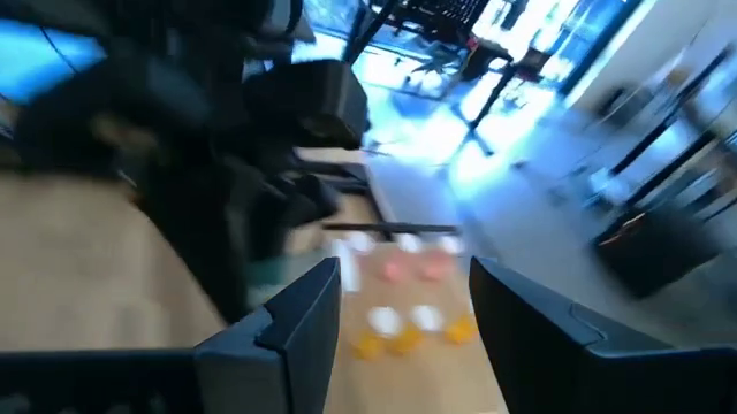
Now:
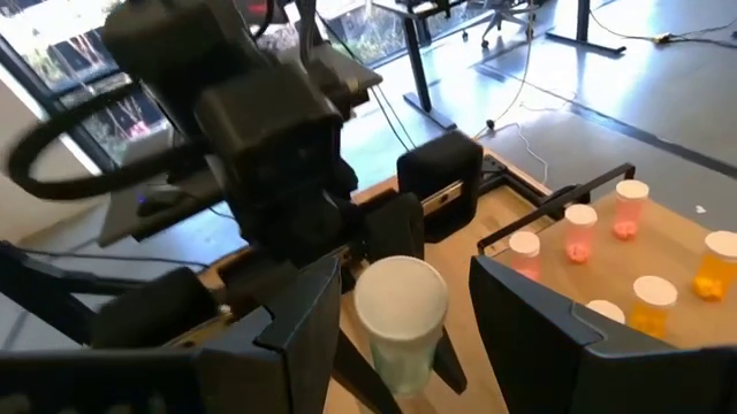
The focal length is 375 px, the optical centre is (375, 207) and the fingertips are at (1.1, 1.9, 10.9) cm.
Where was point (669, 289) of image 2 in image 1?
[437, 320]
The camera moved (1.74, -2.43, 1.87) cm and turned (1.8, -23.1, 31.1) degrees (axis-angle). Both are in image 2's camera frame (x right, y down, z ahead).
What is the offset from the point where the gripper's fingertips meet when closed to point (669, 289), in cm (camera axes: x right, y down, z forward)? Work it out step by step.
Same point in image 1: (437, 320)
Lens distortion: small
With the camera's turn undone = (437, 320) rotated by (-1.8, 23.1, -31.1) degrees = (677, 252)
Parallax in y = 252 - 289 = -37 px
Pixels from centre = 252 - 207 = 45 px
Depth = (focal length × move down - pixels from centre × move ahead) / parallax = (375 × (-2.43) - 45 × 1.87) / (-37) = (-911.25 - 84.15) / (-37) = -995.4 / (-37) = 26.9 cm
Right of the camera ≈ 21.4 cm
Down from the camera ≈ 6.0 cm
Offset = (right, down, depth) - fingertips = (21.4, 6.0, 26.9) - (1.1, 1.9, 10.9) = (20.3, 4.1, 16.0) cm
If I closed now, would that point be between the fingertips? no
